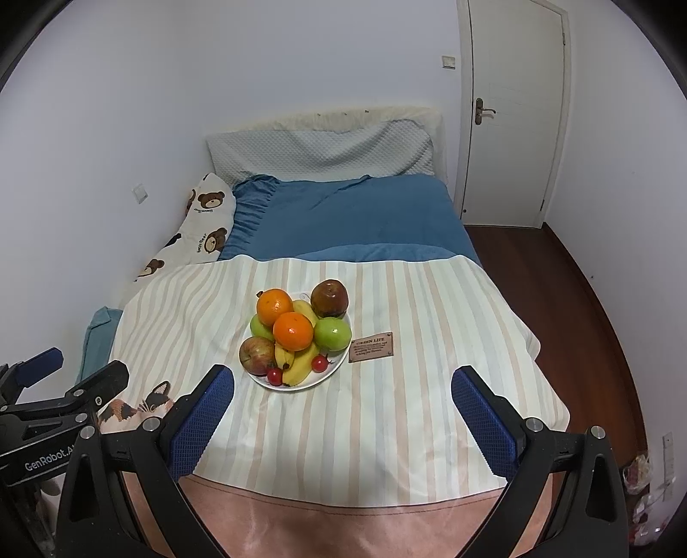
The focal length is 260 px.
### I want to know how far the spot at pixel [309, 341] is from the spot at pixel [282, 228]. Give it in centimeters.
I'd say 98.8 cm.

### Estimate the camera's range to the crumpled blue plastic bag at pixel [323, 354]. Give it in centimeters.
The camera can't see the crumpled blue plastic bag from here.

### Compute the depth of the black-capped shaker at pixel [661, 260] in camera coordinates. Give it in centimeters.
I can't answer that: there isn't a black-capped shaker in the photo.

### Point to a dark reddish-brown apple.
[329, 299]

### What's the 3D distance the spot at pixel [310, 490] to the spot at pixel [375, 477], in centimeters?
It comes to 9.1 cm.

